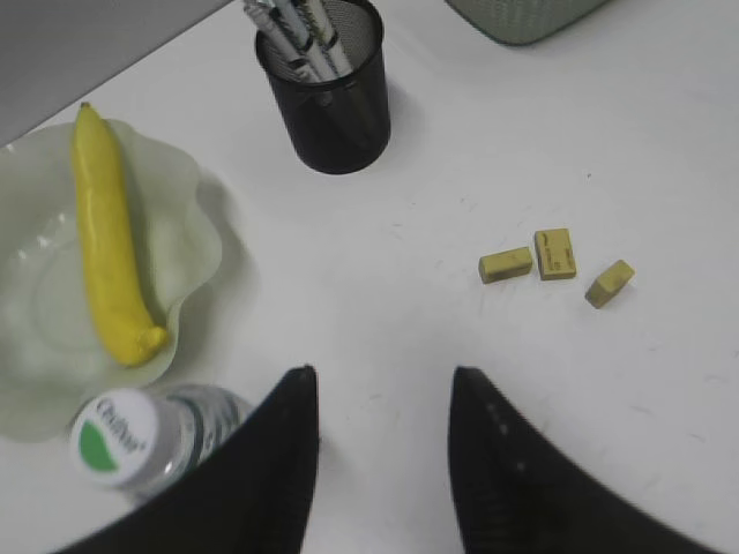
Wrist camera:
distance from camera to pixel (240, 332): 38.4 centimetres.
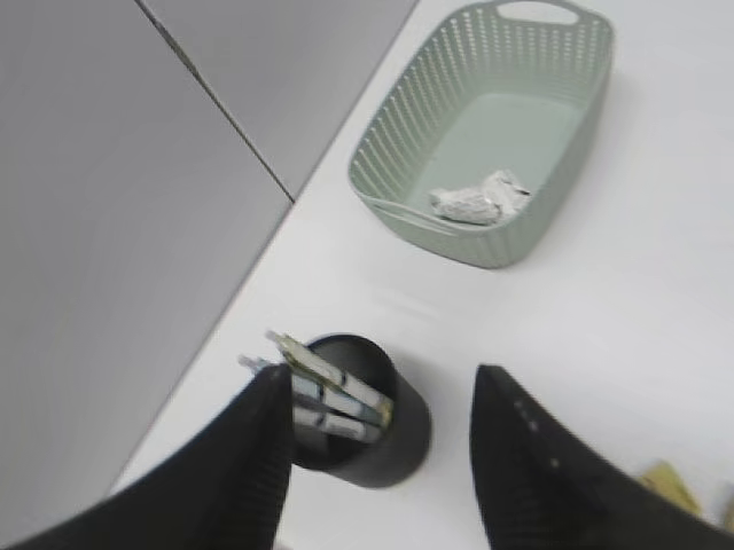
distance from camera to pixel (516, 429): 9.0 centimetres.
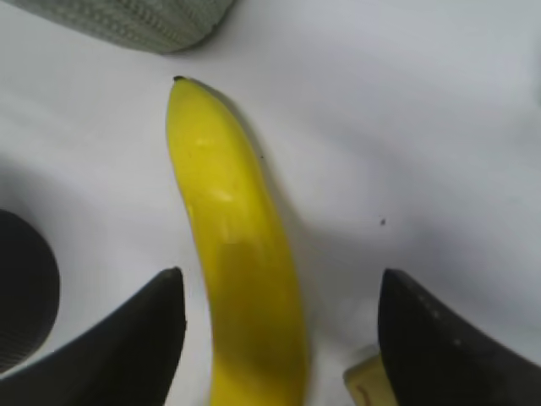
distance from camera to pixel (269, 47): 18.6 centimetres.
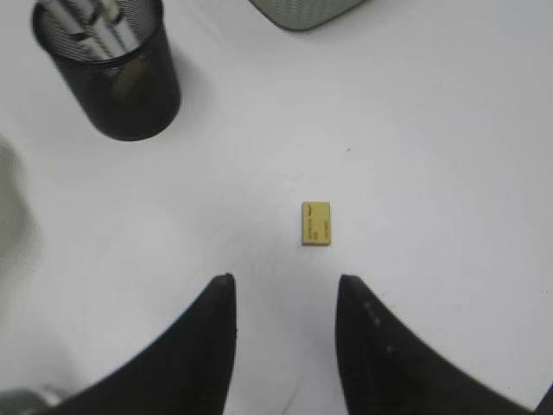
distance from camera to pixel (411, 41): 40.6 centimetres.
